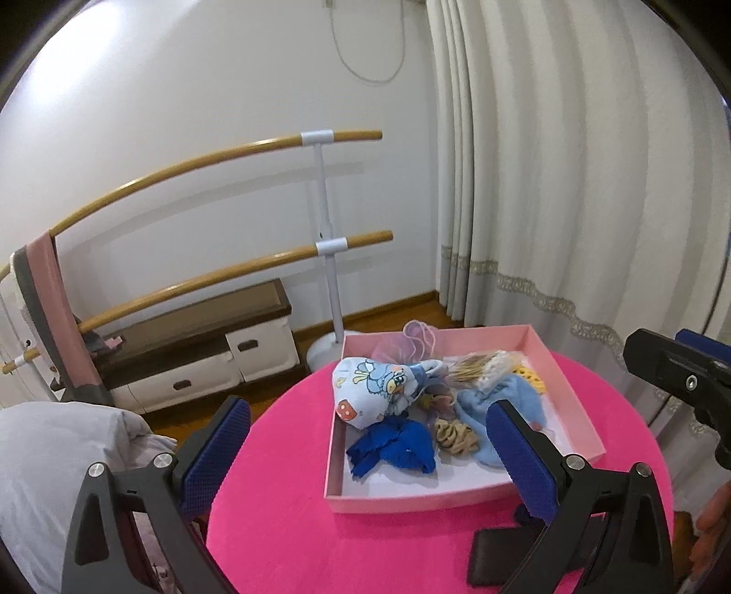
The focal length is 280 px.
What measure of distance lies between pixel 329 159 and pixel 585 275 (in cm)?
131.8

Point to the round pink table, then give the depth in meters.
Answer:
[283, 457], 0.316 meters

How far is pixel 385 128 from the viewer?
135.9cm

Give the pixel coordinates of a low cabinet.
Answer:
[201,352]

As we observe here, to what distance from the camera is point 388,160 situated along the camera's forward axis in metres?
1.47

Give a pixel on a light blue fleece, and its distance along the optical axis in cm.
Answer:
(522, 394), 31.4 cm

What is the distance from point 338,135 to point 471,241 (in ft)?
2.82

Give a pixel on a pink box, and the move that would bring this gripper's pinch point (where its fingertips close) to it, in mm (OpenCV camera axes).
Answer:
(569, 389), offset (253, 54, 159)

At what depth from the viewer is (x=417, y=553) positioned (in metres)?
0.21

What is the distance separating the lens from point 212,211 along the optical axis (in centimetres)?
119.9

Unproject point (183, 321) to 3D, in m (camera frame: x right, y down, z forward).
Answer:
(-0.882, 0.017, 1.187)

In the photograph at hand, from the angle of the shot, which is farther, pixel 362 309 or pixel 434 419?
pixel 362 309

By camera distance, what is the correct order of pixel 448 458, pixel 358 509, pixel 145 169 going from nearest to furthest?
pixel 358 509, pixel 448 458, pixel 145 169

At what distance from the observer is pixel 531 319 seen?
123.4cm

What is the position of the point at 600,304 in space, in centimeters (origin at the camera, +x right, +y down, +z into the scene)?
(89.8, -5.0, 84.7)

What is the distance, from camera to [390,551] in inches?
8.34

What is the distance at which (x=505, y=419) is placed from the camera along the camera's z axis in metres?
0.10

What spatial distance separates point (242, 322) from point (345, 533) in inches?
42.85

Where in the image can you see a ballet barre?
(229, 151)

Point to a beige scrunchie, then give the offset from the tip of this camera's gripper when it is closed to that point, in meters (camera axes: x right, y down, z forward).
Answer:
(455, 439), offset (0.101, 0.104, 0.169)

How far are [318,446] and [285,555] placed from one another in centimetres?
14.7

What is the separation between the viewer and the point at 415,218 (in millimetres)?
1725

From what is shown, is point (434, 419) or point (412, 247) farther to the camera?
point (412, 247)
